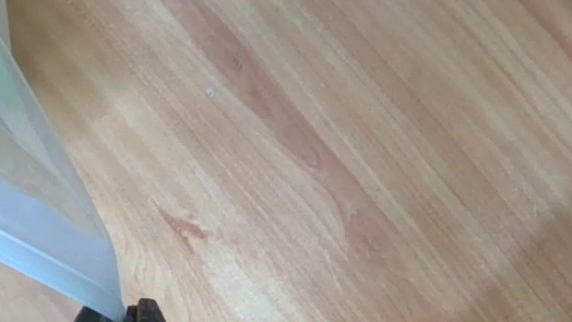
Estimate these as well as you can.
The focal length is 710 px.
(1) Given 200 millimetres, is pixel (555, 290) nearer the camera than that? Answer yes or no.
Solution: No
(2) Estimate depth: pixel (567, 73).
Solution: Approximately 270 millimetres.
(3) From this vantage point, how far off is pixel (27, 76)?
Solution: 304 millimetres from the camera.
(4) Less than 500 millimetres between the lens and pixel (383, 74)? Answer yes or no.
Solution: Yes
